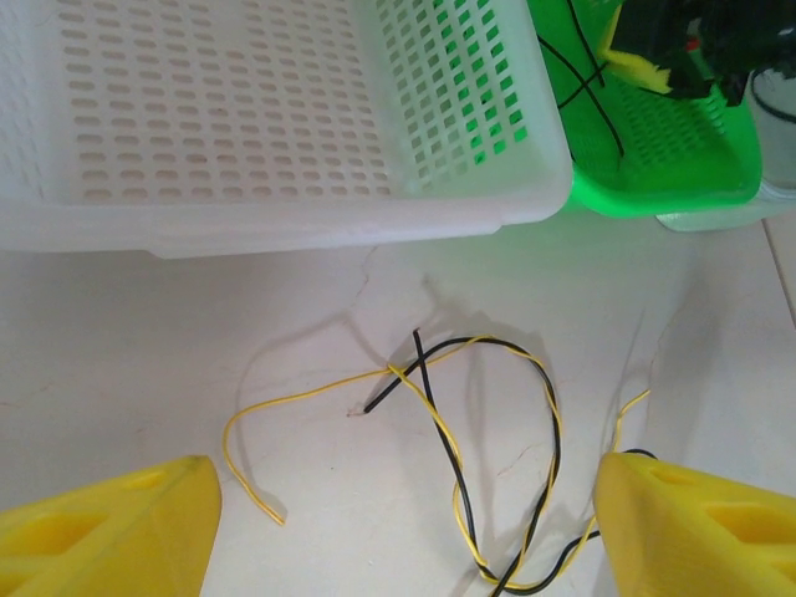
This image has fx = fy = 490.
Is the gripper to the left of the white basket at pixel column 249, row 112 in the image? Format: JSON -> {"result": false}
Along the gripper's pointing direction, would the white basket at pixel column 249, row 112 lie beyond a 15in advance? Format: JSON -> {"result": false}
